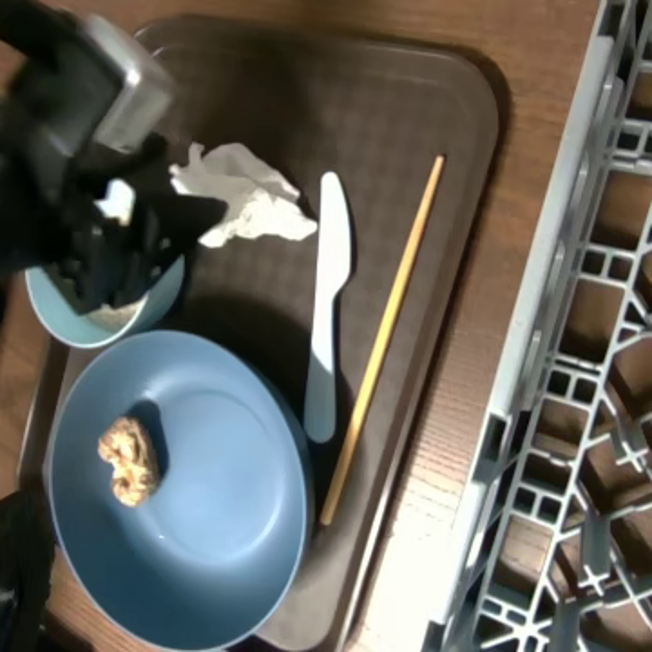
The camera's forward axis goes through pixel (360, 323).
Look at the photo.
Assuming the axes x right, y down, z forward, what is the location of the light blue cup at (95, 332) in cm relative to the camera? -> (-18.8, 0.7, 41.5)
